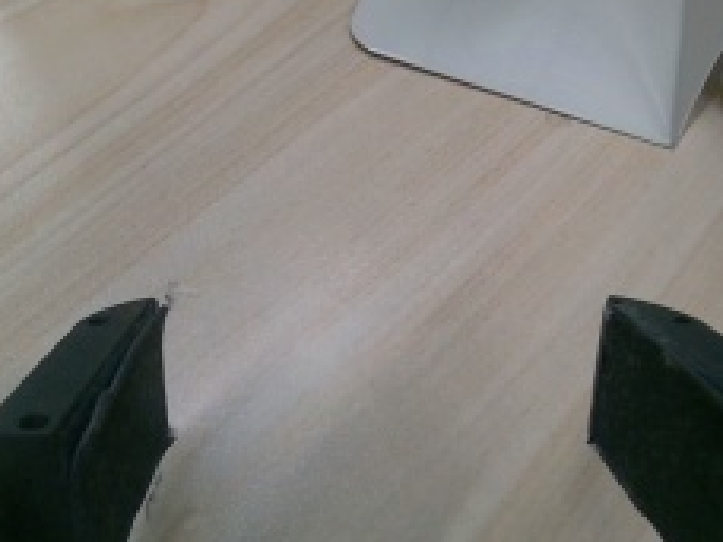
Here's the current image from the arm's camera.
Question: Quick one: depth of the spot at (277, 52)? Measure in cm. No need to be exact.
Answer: About 17 centimeters

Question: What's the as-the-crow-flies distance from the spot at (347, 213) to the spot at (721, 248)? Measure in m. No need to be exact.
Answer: About 0.09 meters

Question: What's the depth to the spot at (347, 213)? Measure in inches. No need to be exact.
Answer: About 6 inches

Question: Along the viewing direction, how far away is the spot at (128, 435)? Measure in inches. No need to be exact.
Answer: About 3 inches

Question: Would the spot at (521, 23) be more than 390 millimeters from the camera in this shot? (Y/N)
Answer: N

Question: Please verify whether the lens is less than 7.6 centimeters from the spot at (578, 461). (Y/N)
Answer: N

